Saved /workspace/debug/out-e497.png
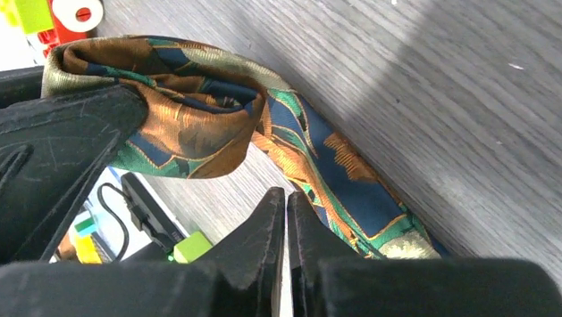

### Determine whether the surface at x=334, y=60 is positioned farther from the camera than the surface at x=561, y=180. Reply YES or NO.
YES

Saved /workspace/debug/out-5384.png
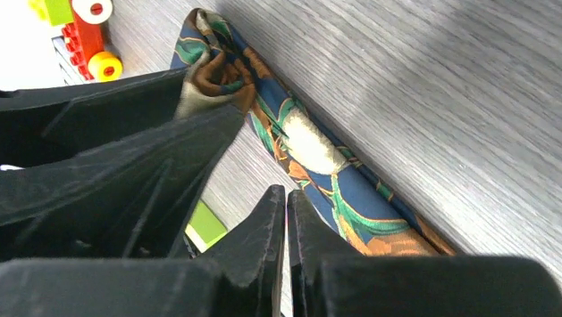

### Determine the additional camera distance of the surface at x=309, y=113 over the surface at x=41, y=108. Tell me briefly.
3.5 centimetres.

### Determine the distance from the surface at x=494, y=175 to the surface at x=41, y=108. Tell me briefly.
Roughly 17.2 centimetres in a straight line.

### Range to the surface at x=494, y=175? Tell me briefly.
Around 13.4 centimetres.

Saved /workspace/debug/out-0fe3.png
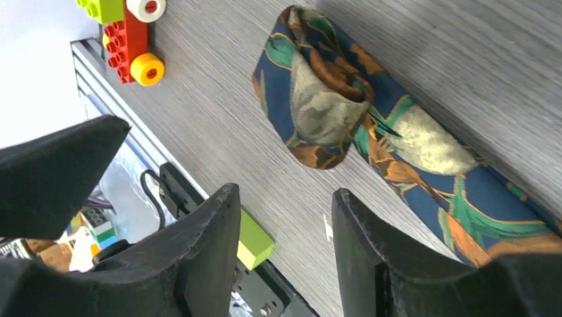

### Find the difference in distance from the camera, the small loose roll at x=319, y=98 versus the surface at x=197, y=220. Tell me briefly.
About 4.6 centimetres.

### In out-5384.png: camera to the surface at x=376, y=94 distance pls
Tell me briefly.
15.6 centimetres from the camera.

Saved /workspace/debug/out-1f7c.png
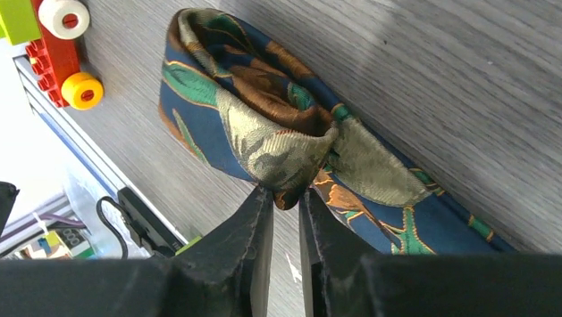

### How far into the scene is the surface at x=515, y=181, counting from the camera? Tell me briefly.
Depth: 11.3 centimetres.

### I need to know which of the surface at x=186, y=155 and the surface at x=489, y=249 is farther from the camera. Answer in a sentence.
It would be the surface at x=186, y=155.

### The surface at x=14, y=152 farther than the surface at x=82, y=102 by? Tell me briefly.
About 23.4 centimetres further away.

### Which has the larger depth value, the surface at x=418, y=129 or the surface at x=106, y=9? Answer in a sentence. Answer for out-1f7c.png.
The surface at x=106, y=9 is more distant.

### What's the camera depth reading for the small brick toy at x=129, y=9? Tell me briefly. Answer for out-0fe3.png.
29.5 centimetres from the camera.

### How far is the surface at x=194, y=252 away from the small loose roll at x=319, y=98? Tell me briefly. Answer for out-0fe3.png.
About 8.8 centimetres apart.

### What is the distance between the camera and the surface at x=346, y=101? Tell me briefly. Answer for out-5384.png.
Around 17.0 centimetres.

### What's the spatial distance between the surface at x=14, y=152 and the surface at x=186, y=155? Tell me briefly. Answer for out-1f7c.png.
Looks like 40.0 centimetres.

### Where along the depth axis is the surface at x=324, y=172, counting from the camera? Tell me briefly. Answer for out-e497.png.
14.1 centimetres or so.

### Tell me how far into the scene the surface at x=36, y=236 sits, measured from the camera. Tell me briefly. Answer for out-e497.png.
Somewhere near 13.2 centimetres.

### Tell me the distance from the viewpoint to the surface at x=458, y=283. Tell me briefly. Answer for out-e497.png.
3.3 centimetres or so.

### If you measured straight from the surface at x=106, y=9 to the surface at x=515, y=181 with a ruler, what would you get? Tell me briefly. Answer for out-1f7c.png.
Looks like 23.6 centimetres.

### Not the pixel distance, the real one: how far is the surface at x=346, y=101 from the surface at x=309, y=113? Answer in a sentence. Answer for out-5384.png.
It's about 2.4 centimetres.

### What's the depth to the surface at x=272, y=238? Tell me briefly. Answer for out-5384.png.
Depth: 9.7 centimetres.

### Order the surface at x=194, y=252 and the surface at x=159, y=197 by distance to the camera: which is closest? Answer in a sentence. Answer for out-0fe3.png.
The surface at x=194, y=252 is nearer the lens.

